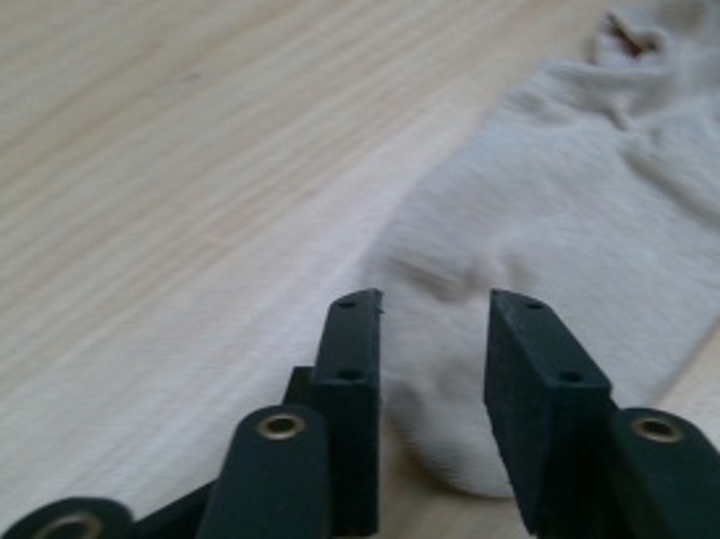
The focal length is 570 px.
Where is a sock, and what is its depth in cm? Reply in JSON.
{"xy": [616, 200], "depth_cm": 15.3}
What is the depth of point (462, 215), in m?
0.146
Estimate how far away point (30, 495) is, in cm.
12.2
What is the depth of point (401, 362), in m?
0.123
